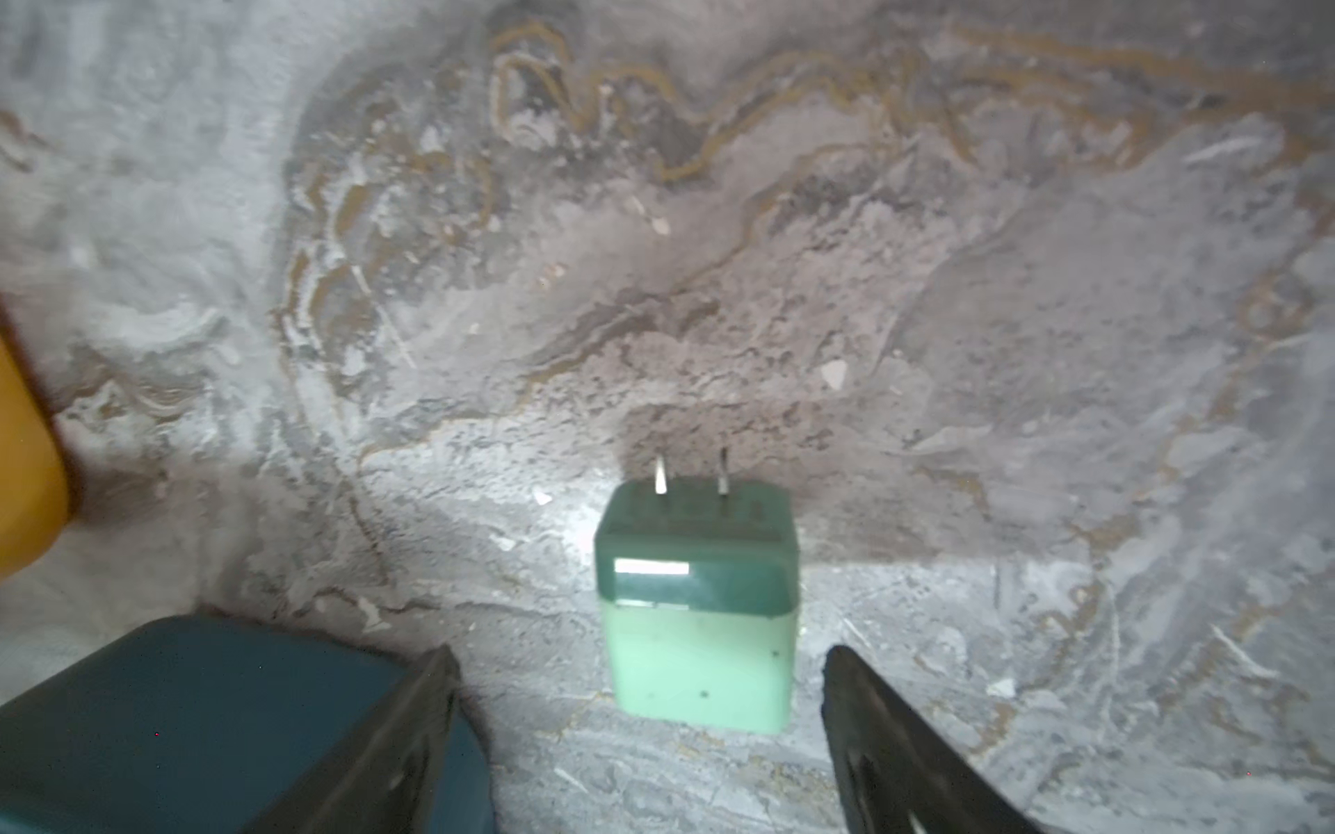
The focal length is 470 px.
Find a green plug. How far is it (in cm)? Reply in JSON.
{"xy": [697, 540], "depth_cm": 9.3}
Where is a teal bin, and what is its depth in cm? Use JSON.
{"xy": [178, 728], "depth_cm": 12.5}
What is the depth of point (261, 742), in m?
0.125
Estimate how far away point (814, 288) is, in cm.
9.5
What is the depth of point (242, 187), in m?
0.114
